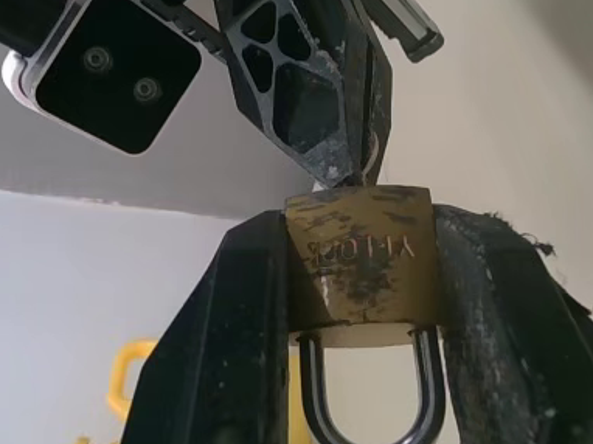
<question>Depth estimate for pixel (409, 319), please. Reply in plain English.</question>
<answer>The depth of pixel (409, 319) is 3.5 in.</answer>
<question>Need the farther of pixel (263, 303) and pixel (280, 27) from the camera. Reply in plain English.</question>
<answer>As for pixel (263, 303) and pixel (280, 27), the farther away is pixel (280, 27).</answer>
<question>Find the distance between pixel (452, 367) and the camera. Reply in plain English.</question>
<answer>The depth of pixel (452, 367) is 3.6 in.</answer>
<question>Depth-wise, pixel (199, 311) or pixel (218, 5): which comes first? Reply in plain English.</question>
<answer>Pixel (199, 311) and pixel (218, 5) differ in depth, and the closer of them is pixel (199, 311).</answer>
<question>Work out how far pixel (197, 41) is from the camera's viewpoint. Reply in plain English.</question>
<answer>Measured from the camera, pixel (197, 41) is 6.4 in away.</answer>
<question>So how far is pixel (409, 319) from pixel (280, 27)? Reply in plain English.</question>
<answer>Taking depth into account, pixel (409, 319) and pixel (280, 27) are 2.3 in apart.</answer>
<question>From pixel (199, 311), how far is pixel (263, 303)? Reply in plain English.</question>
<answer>A string stretched from pixel (199, 311) to pixel (263, 303) would measure 0.3 in.</answer>
